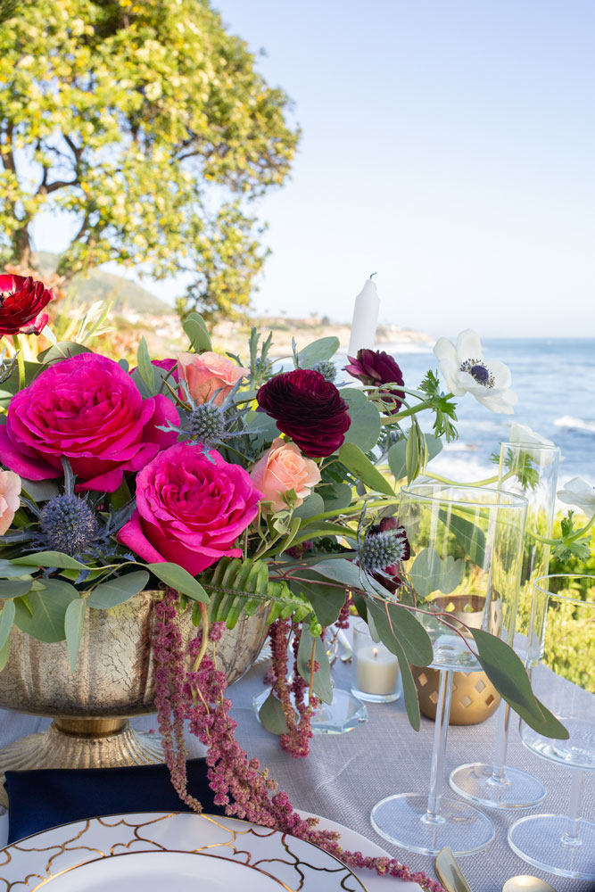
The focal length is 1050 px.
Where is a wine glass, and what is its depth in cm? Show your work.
Position in the image: (489, 584)
Endpoints: (430, 852), (470, 488)
Apparent size = √((470 - 430)² + (852 - 488)²) = 366 px
True size ≈ 21.7 cm
Depth = focal length × true size / apparent size = 1050 × 21.7 / 366 = 62.3 cm
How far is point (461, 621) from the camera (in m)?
0.611
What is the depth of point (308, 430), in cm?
59.7
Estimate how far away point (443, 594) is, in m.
0.621
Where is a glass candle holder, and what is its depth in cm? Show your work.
Position in the image: (373, 668)
Endpoints: (359, 623), (384, 702)
Apparent size = √((384 - 359)² + (702 - 623)²) = 83 px
True size ≈ 6.5 cm
Depth = focal length × true size / apparent size = 1050 × 6.5 / 83 = 82.2 cm
